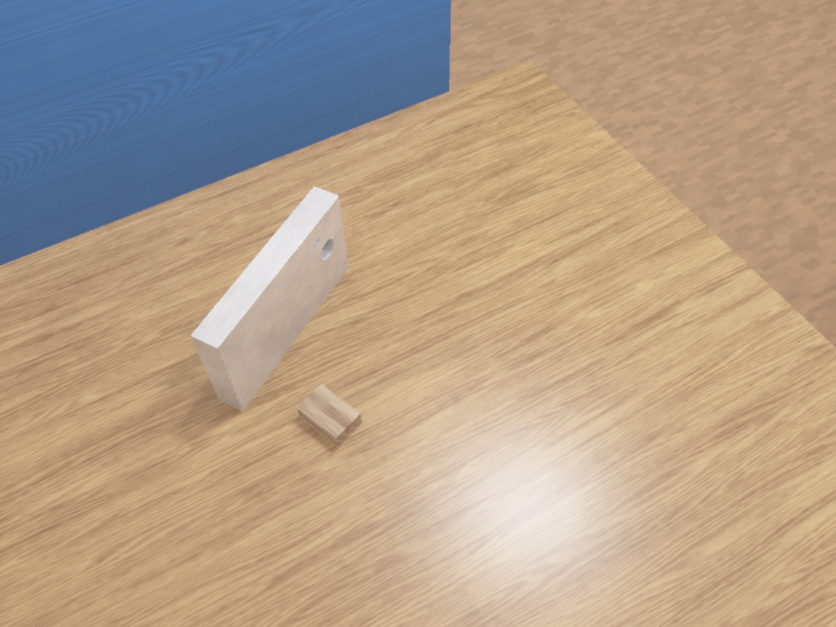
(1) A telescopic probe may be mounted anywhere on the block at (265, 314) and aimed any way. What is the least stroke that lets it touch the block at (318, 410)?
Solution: 6 cm
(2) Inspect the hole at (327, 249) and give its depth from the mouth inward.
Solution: 1 cm
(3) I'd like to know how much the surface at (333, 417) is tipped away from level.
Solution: 0 deg
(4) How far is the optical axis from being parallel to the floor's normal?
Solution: 36 deg
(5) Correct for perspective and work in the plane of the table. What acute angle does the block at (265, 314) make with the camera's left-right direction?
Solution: 62 deg
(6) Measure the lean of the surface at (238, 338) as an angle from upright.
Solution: 0 deg
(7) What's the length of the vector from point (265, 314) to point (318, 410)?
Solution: 11 cm
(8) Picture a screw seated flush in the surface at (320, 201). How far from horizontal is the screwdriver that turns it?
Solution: 90 deg
